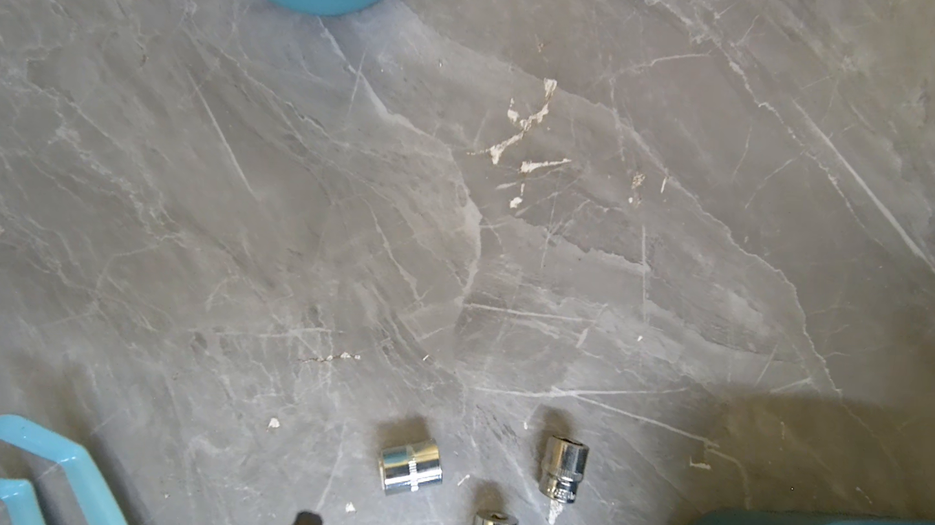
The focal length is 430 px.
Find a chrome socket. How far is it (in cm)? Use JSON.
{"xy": [410, 467], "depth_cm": 18.3}
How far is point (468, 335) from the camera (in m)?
0.22
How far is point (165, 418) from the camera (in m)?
0.19
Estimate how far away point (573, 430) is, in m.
0.22
